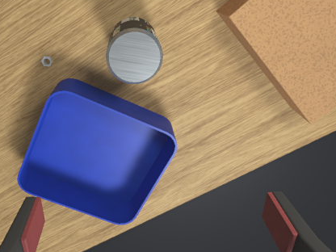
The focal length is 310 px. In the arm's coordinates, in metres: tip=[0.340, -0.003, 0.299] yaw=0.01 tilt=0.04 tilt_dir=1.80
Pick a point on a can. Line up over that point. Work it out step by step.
Can: at (134, 51)
Going straight down, the gripper lands at: (137, 54)
Offset right in the image: about -0.003 m
Offset up in the image: about 0.004 m
Image right, in the arm's axes = (cos(yaw), sin(yaw)) = (cos(0.01), sin(0.01)) = (1.000, 0.010)
Image up, in the arm's axes = (-sin(yaw), cos(yaw)) = (-0.010, 1.000)
Move = offset right * image right + offset up * image up = -0.003 * (1.000, 0.010) + 0.004 * (-0.010, 1.000) = (-0.003, 0.004) m
Goal = tip + move = (0.340, -0.003) + (-0.003, 0.004) = (0.337, 0.001) m
Length of the move = sqrt((-0.003)^2 + 0.004^2) = 0.005 m
Lined up to begin with (within 0.02 m)? 0.005 < 0.02, so yes
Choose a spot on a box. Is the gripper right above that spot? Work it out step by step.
Box: at (318, 14)
Going straight down, the gripper lands at: (137, 54)
Offset right in the image: about 0.245 m
Offset up in the image: about 0.039 m
Image right, in the arm's axes = (cos(yaw), sin(yaw)) = (cos(0.01), sin(0.01)) = (1.000, 0.010)
Image up, in the arm's axes = (-sin(yaw), cos(yaw)) = (-0.010, 1.000)
Move = offset right * image right + offset up * image up = 0.245 * (1.000, 0.010) + 0.039 * (-0.010, 1.000) = (0.245, 0.041) m
Goal = tip + move = (0.340, -0.003) + (0.245, 0.041) = (0.585, 0.038) m
Length of the move = sqrt(0.245^2 + 0.041^2) = 0.248 m
Lined up (within 0.02 m)? 0.248 >= 0.02, so no
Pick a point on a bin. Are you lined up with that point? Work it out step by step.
Bin: at (96, 153)
Going straight down, the gripper lands at: (137, 54)
Offset right in the image: about -0.075 m
Offset up in the image: about -0.213 m
Image right, in the arm's axes = (cos(yaw), sin(yaw)) = (cos(0.01), sin(0.01)) = (1.000, 0.010)
Image up, in the arm's axes = (-sin(yaw), cos(yaw)) = (-0.010, 1.000)
Move = offset right * image right + offset up * image up = -0.075 * (1.000, 0.010) + (-0.213) * (-0.010, 1.000) = (-0.073, -0.214) m
Goal = tip + move = (0.340, -0.003) + (-0.073, -0.214) = (0.267, -0.217) m
Length of the move = sqrt((-0.073)^2 + (-0.214)^2) = 0.226 m
Lined up (within 0.02 m)? 0.226 >= 0.02, so no
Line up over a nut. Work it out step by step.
Nut: at (47, 57)
Going straight down, the gripper lands at: (137, 54)
Offset right in the image: about -0.142 m
Offset up in the image: about -0.028 m
Image right, in the arm's axes = (cos(yaw), sin(yaw)) = (cos(0.01), sin(0.01)) = (1.000, 0.010)
Image up, in the arm's axes = (-sin(yaw), cos(yaw)) = (-0.010, 1.000)
Move = offset right * image right + offset up * image up = -0.142 * (1.000, 0.010) + (-0.028) * (-0.010, 1.000) = (-0.142, -0.029) m
Goal = tip + move = (0.340, -0.003) + (-0.142, -0.029) = (0.198, -0.032) m
Length of the move = sqrt((-0.142)^2 + (-0.029)^2) = 0.145 m
Lined up to begin with (within 0.02 m)? 0.145 >= 0.02, so no
